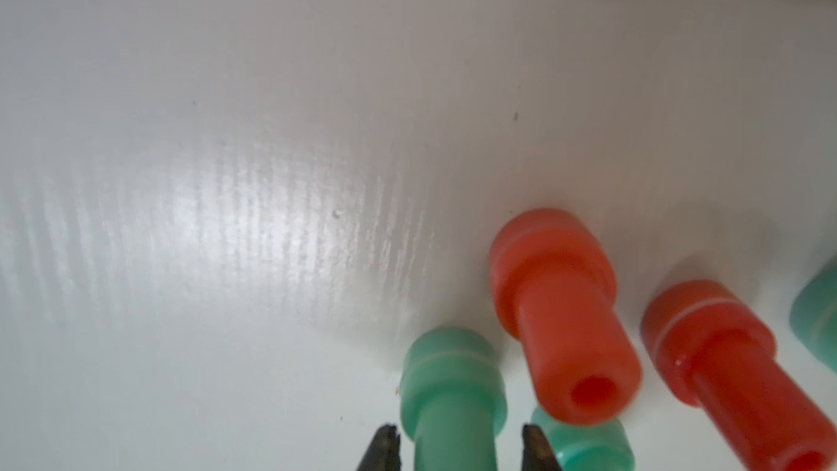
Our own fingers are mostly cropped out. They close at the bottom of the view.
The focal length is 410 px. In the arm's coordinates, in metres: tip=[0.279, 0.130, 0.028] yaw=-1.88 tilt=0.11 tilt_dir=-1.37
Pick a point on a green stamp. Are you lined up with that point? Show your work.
Green stamp: at (454, 464)
Spot straight below the gripper: (462, 454)
Gap right in the picture: about -0.003 m
Gap up in the picture: about 0.010 m (measured in the arm's xy plane; from this camera angle, the point appears below the landing spot)
Picture right, in the arm's axes = (cos(yaw), sin(yaw)) = (cos(-1.88), sin(-1.88)) = (-0.304, -0.953)
Picture up, in the arm's axes = (-sin(yaw), cos(yaw)) = (0.953, -0.304)
Move = gap right * picture right + gap up * picture up = -0.003 * (-0.304, -0.953) + 0.010 * (0.953, -0.304) = (0.010, 0.000) m
Target = tip + move = (0.279, 0.130) + (0.010, 0.000) = (0.289, 0.130) m
Distance to move = sqrt(0.010^2 + 0.000^2) = 0.010 m
Lined up (within 0.02 m)? 0.010 < 0.02, so yes
